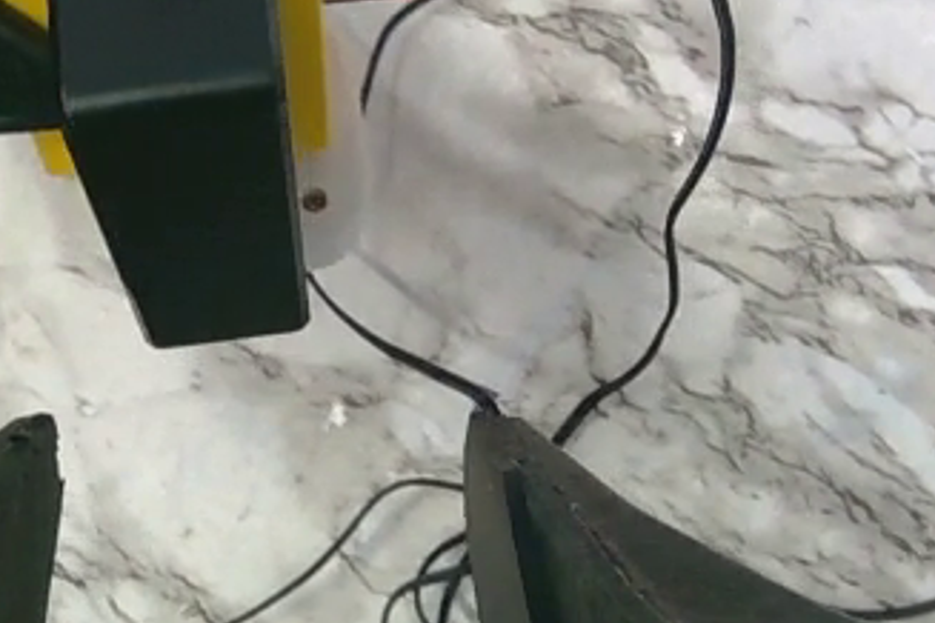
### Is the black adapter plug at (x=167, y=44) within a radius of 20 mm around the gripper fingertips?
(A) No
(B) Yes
A

